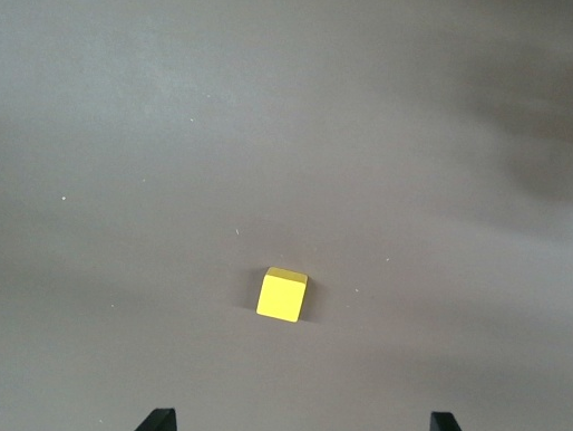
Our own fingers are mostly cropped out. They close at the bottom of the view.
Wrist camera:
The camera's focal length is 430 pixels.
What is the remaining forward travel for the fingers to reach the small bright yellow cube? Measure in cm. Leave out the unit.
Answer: 34.5
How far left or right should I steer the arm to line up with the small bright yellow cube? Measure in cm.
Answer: left: 4.6
